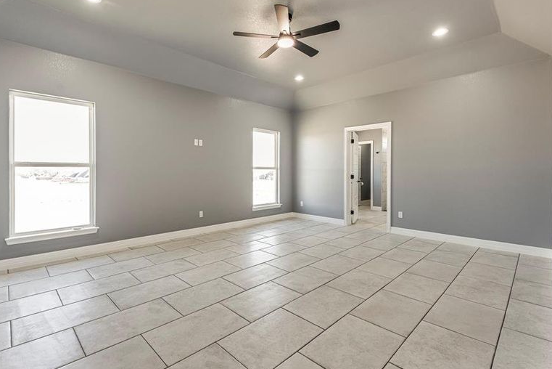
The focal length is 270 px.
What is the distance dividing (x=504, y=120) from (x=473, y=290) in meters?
2.86

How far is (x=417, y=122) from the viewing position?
5116mm

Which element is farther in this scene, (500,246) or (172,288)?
(500,246)

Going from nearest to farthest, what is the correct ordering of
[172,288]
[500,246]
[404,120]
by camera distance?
[172,288], [500,246], [404,120]

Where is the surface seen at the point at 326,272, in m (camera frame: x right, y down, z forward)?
(0.59, 1.05, 3.28)

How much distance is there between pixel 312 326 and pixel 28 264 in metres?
3.64

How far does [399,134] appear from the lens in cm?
533

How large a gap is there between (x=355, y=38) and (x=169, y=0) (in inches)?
96.5

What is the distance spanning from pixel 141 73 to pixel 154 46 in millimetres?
602

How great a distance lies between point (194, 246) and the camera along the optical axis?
430 cm

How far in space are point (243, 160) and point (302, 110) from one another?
215cm

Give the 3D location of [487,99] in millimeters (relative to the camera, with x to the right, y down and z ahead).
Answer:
(3243, -1308, 4412)

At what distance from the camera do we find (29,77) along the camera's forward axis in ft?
10.7

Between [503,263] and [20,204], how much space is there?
6.30 metres

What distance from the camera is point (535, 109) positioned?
405 centimetres

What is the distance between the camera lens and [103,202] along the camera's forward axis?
3.93 meters

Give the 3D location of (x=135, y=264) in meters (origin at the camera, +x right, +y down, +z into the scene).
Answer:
(-1.85, 1.04, 3.42)

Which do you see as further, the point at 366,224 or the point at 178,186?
the point at 366,224

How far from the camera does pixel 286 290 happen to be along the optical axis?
109 inches

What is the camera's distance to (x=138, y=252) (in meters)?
3.91

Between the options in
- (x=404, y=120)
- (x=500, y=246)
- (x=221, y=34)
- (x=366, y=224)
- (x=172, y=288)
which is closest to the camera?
(x=172, y=288)

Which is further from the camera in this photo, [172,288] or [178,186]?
[178,186]

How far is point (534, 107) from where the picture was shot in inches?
160
